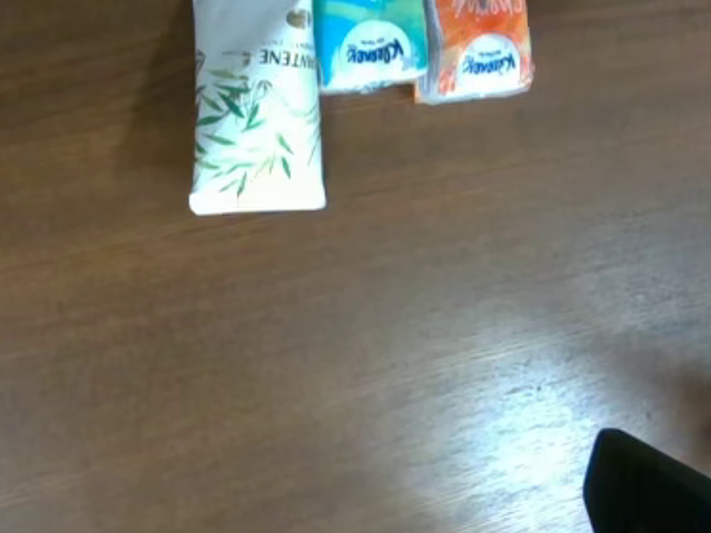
In this picture, the teal packet at 369,25 is left of the gripper or right?
A: left
B: right
Answer:
B
From the end effector's own viewpoint, up or down to point at the teal packet at 369,25?
A: down
B: up
Answer:
B
would 55 centimetres of forward travel leave the gripper short of the teal packet at 369,25
A: Yes
B: No
Answer:
B
